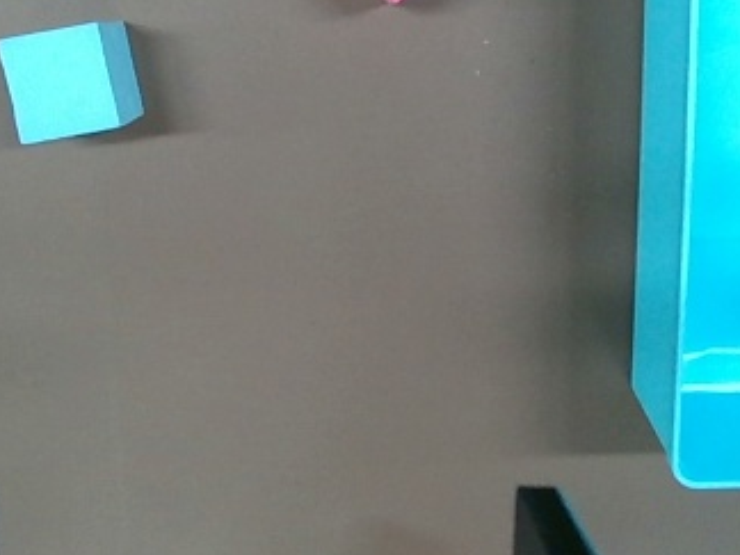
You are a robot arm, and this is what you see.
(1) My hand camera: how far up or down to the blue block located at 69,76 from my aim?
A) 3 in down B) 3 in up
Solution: B)
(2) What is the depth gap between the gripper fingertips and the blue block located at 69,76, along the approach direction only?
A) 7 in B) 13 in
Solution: B)
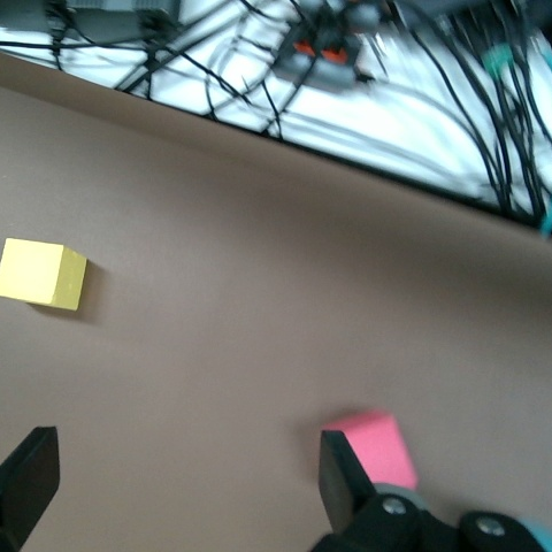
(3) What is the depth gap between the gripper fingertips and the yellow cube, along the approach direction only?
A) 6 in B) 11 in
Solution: B)
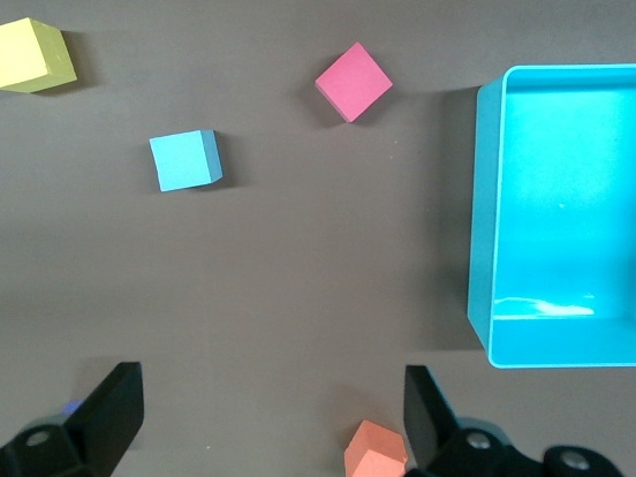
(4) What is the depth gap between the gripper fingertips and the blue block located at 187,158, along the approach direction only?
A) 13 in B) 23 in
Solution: A)
